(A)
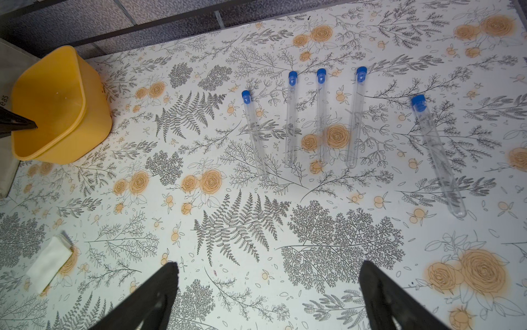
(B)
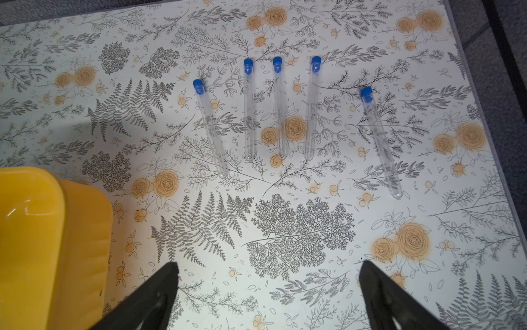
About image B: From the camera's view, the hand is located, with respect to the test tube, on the left.
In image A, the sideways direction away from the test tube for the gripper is left.
